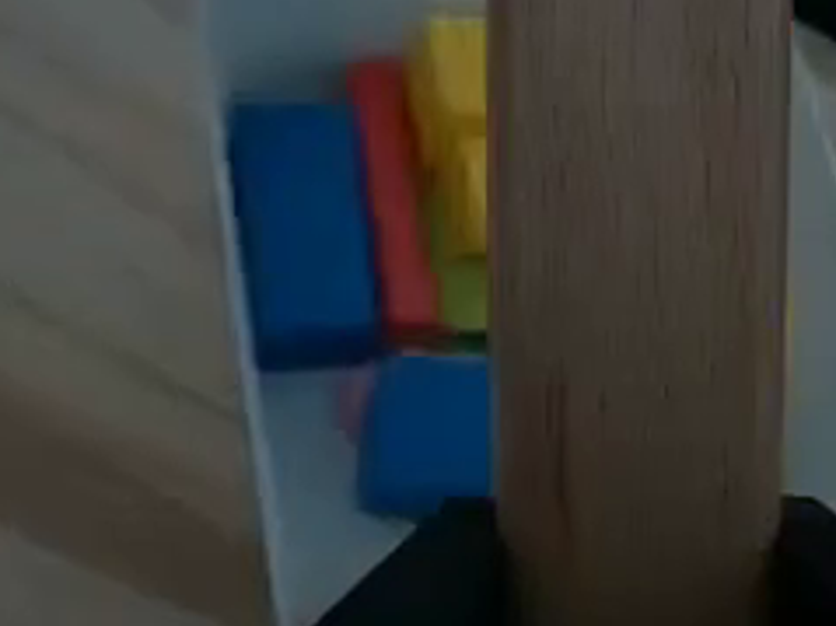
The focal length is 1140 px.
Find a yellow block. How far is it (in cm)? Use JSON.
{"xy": [449, 47], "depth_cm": 28.7}
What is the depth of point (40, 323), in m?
0.284
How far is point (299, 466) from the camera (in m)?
0.281
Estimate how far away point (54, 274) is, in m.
0.289
